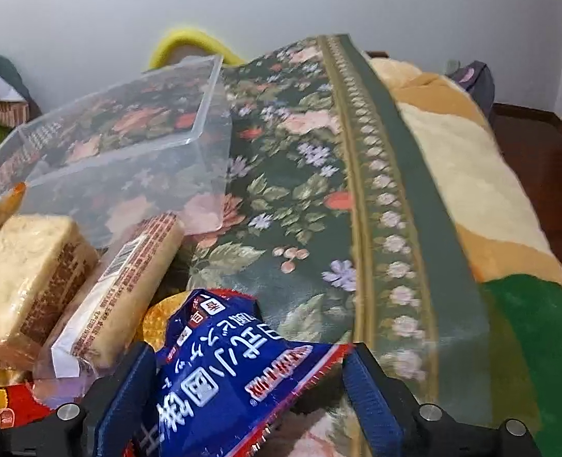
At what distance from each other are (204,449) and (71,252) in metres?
0.11

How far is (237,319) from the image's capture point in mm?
121

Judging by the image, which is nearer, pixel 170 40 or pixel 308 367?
pixel 308 367

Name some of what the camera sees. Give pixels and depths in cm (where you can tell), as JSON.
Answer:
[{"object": "blue snack bag", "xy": [225, 397], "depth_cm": 8.9}, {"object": "clear bin", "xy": [133, 133]}]

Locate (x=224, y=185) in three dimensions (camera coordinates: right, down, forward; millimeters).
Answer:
(-40, -31, 226)

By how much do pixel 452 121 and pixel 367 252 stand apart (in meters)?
0.21

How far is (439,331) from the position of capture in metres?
0.13

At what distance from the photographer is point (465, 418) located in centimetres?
10.2

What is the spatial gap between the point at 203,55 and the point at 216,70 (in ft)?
4.21

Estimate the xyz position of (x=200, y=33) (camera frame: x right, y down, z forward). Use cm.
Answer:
(-32.6, -88.5, 120.5)

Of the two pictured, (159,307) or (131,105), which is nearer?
(159,307)

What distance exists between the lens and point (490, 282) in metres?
0.15

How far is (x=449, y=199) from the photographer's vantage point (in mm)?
194

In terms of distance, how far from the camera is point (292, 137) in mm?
273

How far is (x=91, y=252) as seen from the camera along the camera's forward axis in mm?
147

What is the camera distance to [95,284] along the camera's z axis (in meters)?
0.13

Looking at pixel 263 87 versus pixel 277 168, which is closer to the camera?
pixel 277 168

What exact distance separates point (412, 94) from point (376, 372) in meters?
0.32
